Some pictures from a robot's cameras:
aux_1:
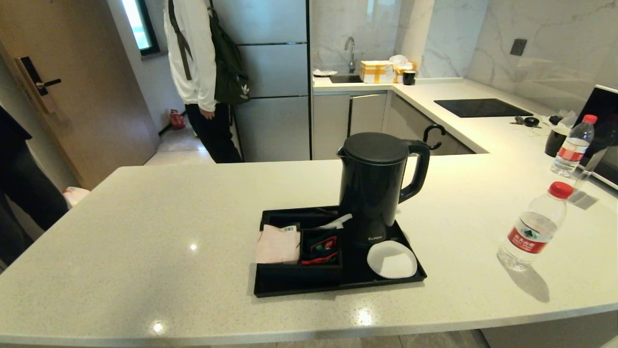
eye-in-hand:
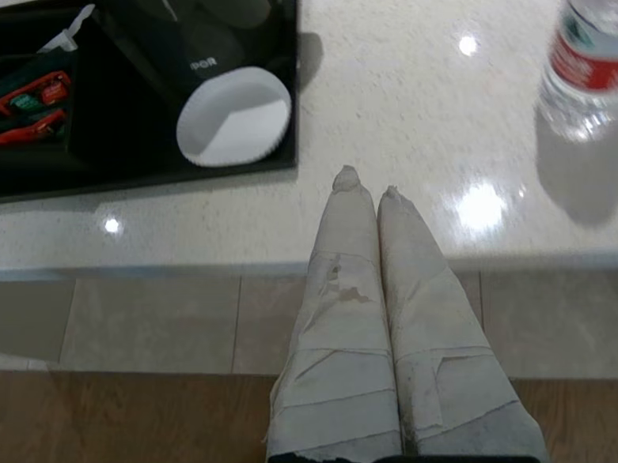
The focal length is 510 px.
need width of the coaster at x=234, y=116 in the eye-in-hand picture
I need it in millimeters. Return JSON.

{"value_mm": 106}

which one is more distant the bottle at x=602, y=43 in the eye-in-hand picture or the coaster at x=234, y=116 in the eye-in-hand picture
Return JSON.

{"value": "coaster"}

